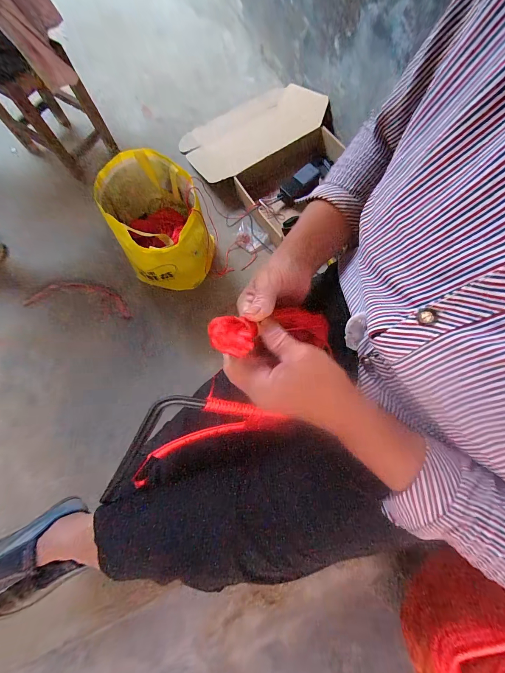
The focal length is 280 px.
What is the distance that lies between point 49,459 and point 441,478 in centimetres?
83.3

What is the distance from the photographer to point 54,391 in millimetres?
765

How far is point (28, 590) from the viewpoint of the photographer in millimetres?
500

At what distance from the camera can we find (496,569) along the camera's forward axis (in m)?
0.210

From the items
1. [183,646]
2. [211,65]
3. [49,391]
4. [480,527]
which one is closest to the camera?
[480,527]

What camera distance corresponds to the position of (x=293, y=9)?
2.520 feet

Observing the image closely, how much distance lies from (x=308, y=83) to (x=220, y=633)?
1467mm

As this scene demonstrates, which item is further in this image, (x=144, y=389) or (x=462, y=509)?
(x=144, y=389)

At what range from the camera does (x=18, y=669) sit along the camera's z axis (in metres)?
0.600

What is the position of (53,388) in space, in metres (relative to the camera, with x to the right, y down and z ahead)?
(-0.555, 0.144, 0.769)

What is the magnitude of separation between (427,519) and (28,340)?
3.269ft

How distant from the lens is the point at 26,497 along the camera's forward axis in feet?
2.204

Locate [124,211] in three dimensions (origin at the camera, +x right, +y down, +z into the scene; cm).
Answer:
(-32.4, -31.7, 70.2)

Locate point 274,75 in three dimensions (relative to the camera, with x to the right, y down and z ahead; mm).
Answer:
(73, -853, 903)

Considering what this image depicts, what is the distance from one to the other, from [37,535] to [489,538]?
68.5cm

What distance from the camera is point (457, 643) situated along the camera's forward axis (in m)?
0.384

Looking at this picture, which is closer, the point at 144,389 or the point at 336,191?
the point at 336,191

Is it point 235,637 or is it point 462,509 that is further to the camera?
point 235,637

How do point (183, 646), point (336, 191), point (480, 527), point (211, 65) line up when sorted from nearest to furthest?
point (480, 527) < point (336, 191) < point (183, 646) < point (211, 65)

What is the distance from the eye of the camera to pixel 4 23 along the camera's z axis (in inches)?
22.09

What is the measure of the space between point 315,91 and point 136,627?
4.743 ft

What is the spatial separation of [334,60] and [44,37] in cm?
67.4

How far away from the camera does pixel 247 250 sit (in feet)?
2.685
